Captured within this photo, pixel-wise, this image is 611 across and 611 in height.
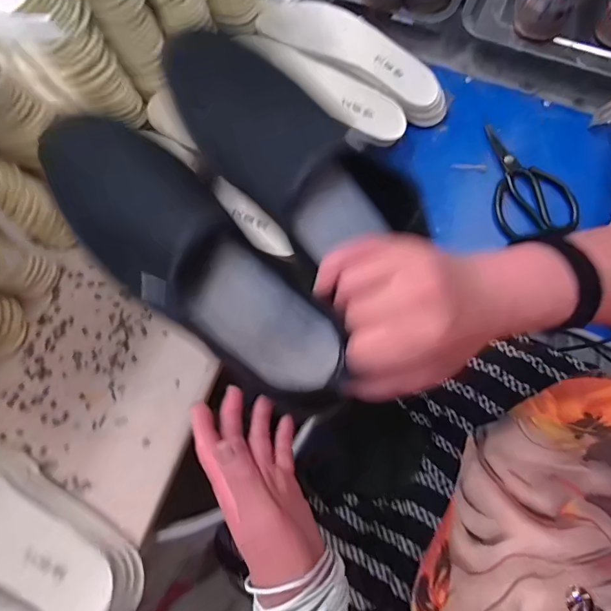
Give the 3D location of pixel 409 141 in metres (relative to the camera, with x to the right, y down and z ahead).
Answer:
(0.147, -0.232, 0.515)

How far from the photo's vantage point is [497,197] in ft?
1.59

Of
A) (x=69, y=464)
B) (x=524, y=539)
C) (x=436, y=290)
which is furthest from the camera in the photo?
(x=69, y=464)

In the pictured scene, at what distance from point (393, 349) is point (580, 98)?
22.08 inches

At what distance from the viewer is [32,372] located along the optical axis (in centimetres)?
46.6

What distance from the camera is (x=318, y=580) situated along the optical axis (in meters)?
0.26

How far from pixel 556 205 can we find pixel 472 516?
0.40 metres

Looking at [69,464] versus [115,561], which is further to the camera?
[69,464]

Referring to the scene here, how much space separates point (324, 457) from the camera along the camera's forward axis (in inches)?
34.75

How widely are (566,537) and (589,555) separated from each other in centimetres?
1.3

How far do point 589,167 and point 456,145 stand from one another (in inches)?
6.64

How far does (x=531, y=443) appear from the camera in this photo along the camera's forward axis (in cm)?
25.8

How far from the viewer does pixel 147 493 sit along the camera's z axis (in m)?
0.44

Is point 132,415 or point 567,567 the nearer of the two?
point 567,567

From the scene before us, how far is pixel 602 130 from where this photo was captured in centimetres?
47.4

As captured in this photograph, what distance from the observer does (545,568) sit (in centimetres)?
21.4

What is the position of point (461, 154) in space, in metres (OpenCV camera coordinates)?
(0.215, -0.208, 0.502)

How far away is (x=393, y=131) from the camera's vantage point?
1.542ft

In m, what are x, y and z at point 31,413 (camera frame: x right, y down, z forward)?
(-0.294, 0.113, 0.460)

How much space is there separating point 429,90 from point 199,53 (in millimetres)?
376

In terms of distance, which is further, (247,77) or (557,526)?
(247,77)

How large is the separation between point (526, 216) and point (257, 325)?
15.85 inches

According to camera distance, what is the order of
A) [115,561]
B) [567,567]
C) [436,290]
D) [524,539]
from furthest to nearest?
[115,561] → [524,539] → [567,567] → [436,290]
